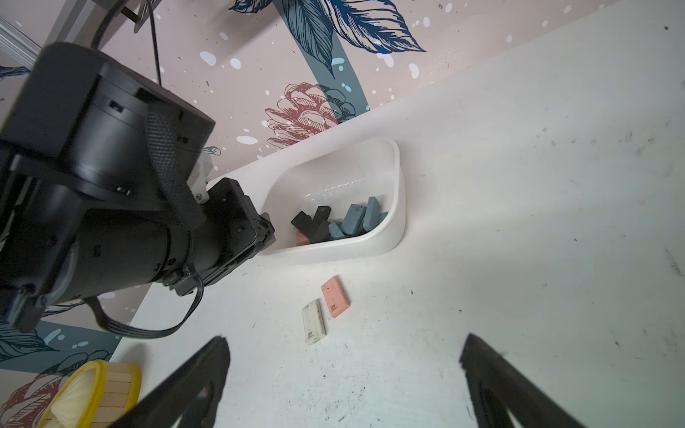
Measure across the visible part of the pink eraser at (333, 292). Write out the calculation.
Physical size ≈ 4.5 cm
Opposite edges: (328, 280), (342, 312)
Size in the image = √((342 − 328)² + (312 − 280)²) = 35 px
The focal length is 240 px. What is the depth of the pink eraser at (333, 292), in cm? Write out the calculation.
Distance from the camera = focal length × physical size / size in the image = 240 × 4.5 / 35 = 30.9 cm
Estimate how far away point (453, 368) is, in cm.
22.0
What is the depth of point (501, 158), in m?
0.307
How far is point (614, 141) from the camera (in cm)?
25.1
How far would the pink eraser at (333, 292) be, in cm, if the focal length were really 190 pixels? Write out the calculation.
Distance from the camera = focal length × physical size / size in the image = 190 × 4.5 / 35 = 24.4 cm
